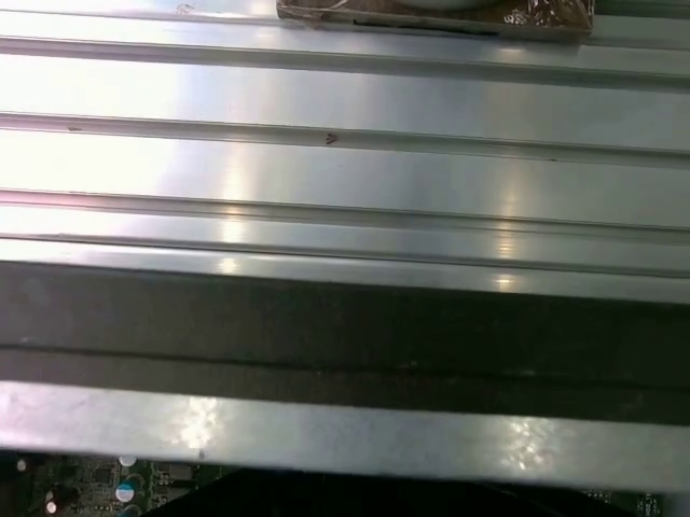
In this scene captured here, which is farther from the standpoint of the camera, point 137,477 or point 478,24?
point 478,24

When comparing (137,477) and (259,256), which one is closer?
(137,477)

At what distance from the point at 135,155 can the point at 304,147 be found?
0.287ft

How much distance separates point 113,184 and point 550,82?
231mm

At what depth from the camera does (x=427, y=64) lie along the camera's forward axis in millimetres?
220

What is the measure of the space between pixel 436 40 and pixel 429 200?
3.28 inches

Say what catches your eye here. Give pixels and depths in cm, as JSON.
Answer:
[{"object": "grooved metal table", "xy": [345, 141], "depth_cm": 22.1}]

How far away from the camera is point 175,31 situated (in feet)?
0.725

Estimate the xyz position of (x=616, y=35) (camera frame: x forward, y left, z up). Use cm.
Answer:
(22.0, -14.2, 11.9)

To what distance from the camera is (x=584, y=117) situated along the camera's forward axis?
21.7 cm

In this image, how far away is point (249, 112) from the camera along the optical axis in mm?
219

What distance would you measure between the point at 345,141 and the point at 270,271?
78 millimetres

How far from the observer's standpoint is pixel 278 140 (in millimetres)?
220

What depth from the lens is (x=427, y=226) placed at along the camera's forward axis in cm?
22.3

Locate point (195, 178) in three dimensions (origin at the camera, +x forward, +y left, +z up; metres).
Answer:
(0.219, 0.075, 0.044)

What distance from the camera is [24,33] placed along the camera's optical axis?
21.9cm

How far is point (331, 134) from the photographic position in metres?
0.221
